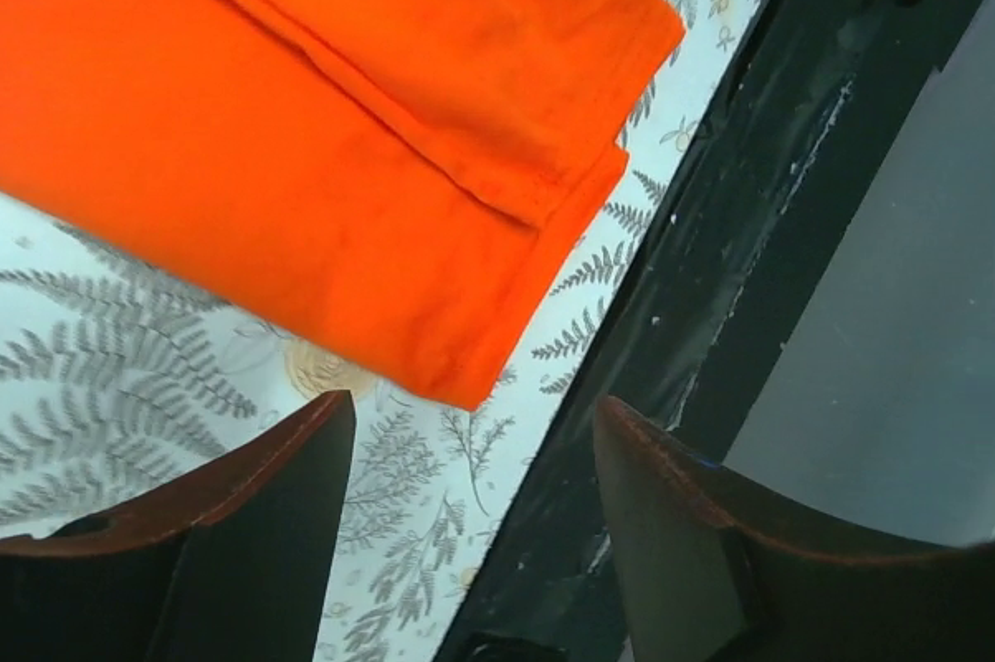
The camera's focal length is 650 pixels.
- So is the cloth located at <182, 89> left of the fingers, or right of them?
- left
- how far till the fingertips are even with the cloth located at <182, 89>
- approximately 111 mm
